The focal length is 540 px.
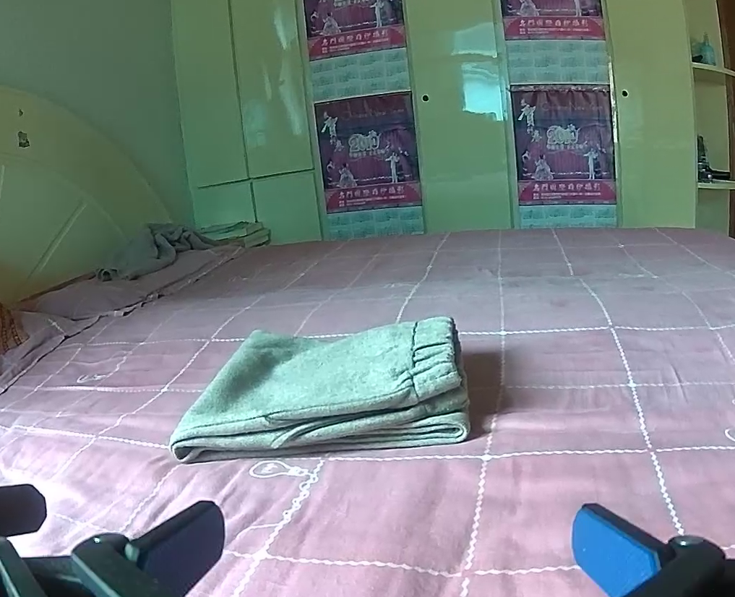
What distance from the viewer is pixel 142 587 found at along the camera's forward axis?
0.230 feet

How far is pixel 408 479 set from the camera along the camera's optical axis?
0.430 metres

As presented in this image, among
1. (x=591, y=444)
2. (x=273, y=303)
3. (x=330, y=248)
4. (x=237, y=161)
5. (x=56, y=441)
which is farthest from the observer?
(x=237, y=161)

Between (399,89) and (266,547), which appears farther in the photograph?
(399,89)

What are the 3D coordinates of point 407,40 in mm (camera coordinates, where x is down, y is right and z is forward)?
(-1050, 141, 2012)

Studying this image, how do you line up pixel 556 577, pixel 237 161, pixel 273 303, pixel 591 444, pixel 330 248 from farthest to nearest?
pixel 237 161 → pixel 330 248 → pixel 273 303 → pixel 591 444 → pixel 556 577

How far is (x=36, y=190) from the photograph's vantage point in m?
1.453

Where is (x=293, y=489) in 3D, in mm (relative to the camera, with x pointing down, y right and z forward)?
(161, -65, 441)

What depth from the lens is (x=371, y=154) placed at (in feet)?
7.142

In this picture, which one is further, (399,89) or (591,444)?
(399,89)

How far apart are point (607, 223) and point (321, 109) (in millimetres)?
1248

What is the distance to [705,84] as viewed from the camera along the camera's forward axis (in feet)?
6.711

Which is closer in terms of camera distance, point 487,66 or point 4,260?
point 4,260

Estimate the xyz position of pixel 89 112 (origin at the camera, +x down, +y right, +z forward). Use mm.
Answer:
(-719, -1020, 1734)

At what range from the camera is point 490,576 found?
30.3 cm

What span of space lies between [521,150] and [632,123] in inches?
18.50

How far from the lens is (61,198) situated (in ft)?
5.112

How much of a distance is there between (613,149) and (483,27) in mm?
704

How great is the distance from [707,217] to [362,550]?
2.476 m

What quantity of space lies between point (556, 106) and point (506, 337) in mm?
1580

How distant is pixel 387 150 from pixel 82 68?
1257 millimetres

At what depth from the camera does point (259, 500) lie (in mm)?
433

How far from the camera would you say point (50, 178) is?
151.8 centimetres
